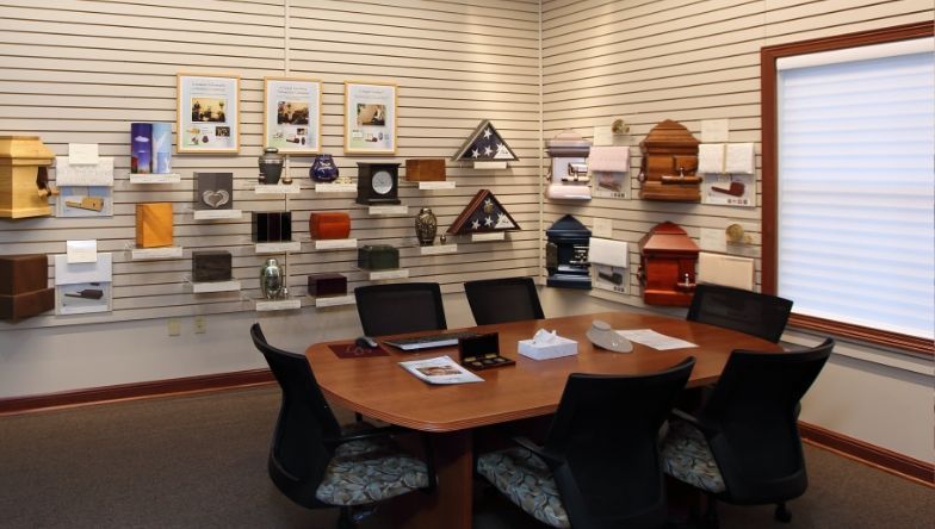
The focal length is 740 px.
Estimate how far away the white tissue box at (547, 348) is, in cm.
343.0
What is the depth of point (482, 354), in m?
3.330
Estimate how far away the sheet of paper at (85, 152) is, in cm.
487.1
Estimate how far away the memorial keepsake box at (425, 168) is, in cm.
585.2
